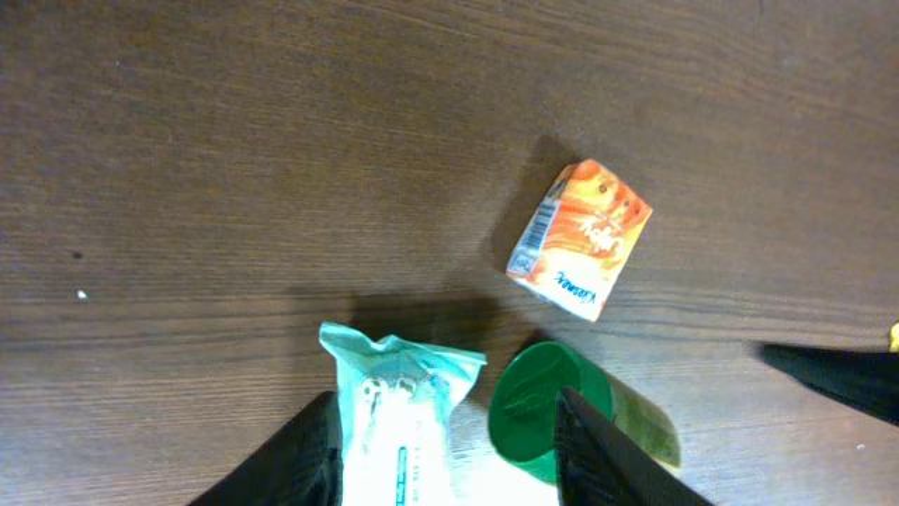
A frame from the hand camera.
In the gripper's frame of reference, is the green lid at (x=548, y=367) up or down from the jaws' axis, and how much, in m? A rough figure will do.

Move 0.09 meters down.

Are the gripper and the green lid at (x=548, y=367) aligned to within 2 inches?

No.

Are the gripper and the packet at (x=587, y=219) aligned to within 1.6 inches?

No.

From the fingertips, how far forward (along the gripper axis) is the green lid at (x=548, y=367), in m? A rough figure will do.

The green lid at (x=548, y=367) is 0.12 meters ahead.

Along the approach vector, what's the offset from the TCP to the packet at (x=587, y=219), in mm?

Around 155 millimeters forward.

